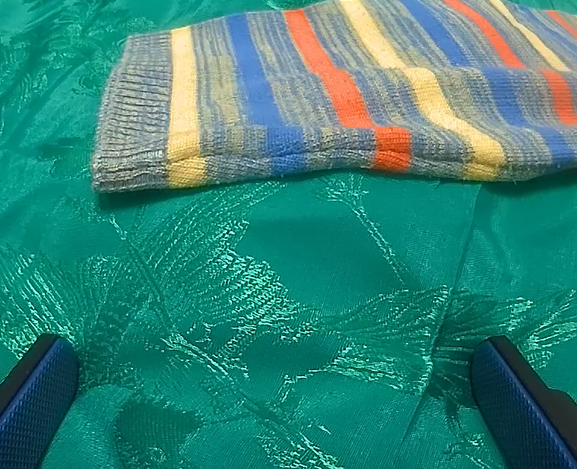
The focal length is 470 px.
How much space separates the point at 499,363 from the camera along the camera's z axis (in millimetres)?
87

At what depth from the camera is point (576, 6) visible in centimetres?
24.2

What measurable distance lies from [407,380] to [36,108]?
5.89 inches

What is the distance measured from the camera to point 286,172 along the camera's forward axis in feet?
0.406

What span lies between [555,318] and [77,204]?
12.7cm

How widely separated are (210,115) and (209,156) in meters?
0.018

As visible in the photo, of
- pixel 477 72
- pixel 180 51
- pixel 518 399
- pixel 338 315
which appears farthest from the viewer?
pixel 180 51

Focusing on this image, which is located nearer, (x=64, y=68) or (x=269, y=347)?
(x=269, y=347)

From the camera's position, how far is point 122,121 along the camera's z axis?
5.31 inches

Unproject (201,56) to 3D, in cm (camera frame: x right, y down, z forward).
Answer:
(-3.3, -6.7, 16.7)

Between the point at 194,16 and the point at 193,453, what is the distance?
181mm

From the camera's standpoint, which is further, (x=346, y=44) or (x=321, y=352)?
(x=346, y=44)

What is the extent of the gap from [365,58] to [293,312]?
0.341 ft

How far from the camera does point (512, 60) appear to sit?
16.2 centimetres

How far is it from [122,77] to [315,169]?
0.278 feet

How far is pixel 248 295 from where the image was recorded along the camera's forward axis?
103mm

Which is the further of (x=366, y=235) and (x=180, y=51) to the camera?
(x=180, y=51)

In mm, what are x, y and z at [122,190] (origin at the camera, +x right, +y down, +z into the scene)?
(-45, -12, 121)

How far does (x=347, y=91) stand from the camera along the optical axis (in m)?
0.142

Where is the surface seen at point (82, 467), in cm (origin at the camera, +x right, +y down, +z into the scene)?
(-4.2, 4.9, 8.2)

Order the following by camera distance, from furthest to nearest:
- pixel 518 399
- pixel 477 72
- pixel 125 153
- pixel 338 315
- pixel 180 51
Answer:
1. pixel 180 51
2. pixel 477 72
3. pixel 125 153
4. pixel 338 315
5. pixel 518 399

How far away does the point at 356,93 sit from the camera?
0.462 ft

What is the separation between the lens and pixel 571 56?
176 millimetres
